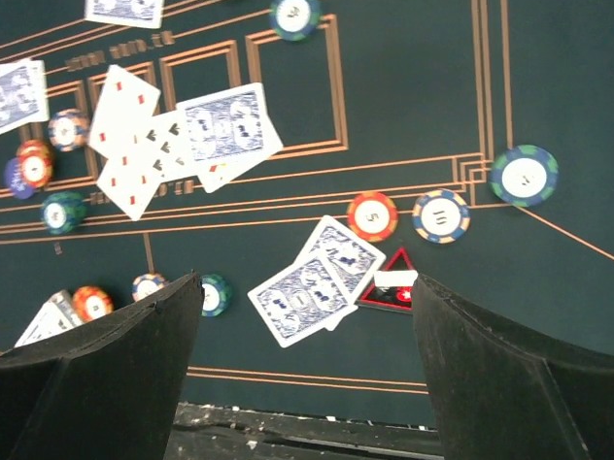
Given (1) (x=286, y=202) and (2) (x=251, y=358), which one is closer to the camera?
(1) (x=286, y=202)

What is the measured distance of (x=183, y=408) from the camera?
423 mm

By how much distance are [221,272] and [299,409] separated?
0.15 meters

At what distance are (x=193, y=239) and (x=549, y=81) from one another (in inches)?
12.83

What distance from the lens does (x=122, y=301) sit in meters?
0.42

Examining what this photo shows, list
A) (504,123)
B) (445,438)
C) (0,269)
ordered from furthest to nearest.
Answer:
(0,269) → (504,123) → (445,438)

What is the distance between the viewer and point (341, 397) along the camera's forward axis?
354 mm

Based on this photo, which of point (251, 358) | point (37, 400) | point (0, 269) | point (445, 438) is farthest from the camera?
point (0, 269)

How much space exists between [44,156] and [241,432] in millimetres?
366

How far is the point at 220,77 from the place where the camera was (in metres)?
0.34

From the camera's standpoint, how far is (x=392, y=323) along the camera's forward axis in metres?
0.33

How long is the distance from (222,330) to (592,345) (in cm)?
31.7

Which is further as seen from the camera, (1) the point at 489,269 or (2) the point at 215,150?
(2) the point at 215,150

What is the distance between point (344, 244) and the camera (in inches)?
13.00

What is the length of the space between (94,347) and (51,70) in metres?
0.44

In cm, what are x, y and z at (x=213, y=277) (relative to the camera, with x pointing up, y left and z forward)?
(-4.6, 9.1, 36.9)

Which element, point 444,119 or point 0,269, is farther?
point 0,269

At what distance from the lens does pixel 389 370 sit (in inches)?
13.19

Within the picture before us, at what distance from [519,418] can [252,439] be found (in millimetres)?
393

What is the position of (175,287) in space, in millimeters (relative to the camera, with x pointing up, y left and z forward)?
(-19, 44, 126)

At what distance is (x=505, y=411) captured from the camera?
0.08 meters

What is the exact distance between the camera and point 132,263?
1.346 feet

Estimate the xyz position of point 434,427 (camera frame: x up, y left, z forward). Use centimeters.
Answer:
(-17.4, -11.3, 33.1)
